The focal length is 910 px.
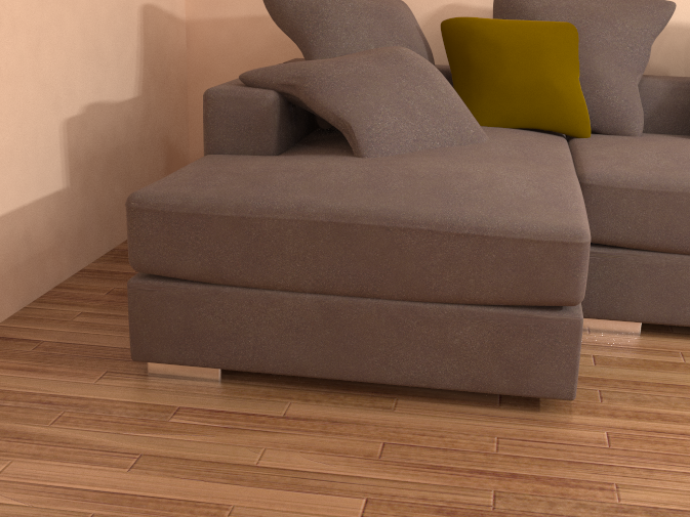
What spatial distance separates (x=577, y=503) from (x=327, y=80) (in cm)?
157

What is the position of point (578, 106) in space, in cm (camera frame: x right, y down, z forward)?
(93, -60, 354)

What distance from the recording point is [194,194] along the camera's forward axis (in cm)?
252

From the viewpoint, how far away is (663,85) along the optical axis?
3694 millimetres

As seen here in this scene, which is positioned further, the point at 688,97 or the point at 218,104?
the point at 688,97

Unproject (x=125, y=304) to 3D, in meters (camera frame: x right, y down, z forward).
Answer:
(-0.77, 0.16, 3.24)

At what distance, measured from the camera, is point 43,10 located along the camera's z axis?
3165 millimetres

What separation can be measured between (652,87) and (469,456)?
6.93 feet

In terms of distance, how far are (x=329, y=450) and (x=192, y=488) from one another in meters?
0.36

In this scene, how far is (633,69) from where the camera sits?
362 cm

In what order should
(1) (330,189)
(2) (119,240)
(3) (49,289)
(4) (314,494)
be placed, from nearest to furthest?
1. (4) (314,494)
2. (1) (330,189)
3. (3) (49,289)
4. (2) (119,240)

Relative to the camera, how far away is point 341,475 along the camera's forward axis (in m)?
2.17

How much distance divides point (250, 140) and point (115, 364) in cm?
86

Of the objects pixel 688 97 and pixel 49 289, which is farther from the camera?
pixel 688 97

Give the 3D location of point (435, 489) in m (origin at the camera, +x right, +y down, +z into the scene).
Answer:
(0.21, 0.54, 2.12)

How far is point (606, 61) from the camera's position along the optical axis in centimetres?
360

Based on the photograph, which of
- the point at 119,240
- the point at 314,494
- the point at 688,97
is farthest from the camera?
the point at 119,240

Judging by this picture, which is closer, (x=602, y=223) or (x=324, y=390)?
(x=324, y=390)

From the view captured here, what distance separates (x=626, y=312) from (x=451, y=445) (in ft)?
3.28

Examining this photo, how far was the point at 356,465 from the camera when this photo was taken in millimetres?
2219

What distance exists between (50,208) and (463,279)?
1674 millimetres

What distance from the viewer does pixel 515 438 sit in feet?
7.71

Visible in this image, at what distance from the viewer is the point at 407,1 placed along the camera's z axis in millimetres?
4235
